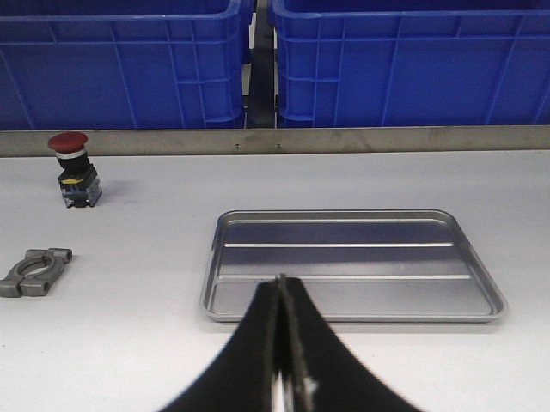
Query: If we only count the gripper's forward direction, how far is the tray at (369, 265) from the fingertips, in inches? Answer in JSON.
Result: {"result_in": 8.8}
Query: side-to-side offset of the tray at (369, 265) from fingertips
Report lengths in inches. Answer in JSON. Use signs: + is right.
Result: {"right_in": 3.2}
Query: How much more forward travel do the fingers need to be level with the grey metal clamp, in inches? Answer in JSON.
Result: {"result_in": 8.0}
Query: Which direction, left or right, aligns the end effector with the grey metal clamp? Answer in JSON.
Result: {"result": "left"}
